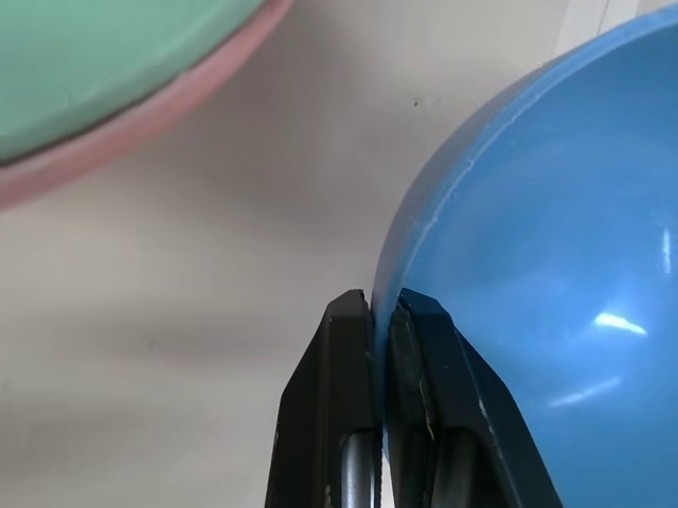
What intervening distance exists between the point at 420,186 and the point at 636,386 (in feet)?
0.36

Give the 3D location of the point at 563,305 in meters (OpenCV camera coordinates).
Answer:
(0.073, 0.016, 0.131)

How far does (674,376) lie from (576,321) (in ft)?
0.11

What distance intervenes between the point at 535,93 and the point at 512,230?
5.6cm

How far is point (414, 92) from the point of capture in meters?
0.14

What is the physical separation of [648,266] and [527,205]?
49mm

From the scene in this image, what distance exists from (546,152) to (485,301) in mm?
45

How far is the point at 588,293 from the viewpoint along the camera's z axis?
0.430 ft

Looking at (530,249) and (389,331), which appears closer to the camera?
(389,331)

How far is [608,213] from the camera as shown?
0.12 metres

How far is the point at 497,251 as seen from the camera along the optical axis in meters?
0.12

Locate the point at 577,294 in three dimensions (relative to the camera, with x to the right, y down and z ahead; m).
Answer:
(0.077, 0.012, 0.131)

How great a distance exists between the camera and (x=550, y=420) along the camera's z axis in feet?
0.44

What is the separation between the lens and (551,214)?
11.9 centimetres

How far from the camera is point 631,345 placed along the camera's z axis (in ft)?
0.44

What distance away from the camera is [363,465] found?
5.8cm

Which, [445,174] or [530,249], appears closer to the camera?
[445,174]

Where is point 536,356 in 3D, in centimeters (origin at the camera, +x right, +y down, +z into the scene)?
(6.6, 3.2, 13.4)

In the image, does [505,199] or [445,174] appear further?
[505,199]

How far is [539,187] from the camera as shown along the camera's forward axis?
0.371ft

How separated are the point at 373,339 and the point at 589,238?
0.09 m
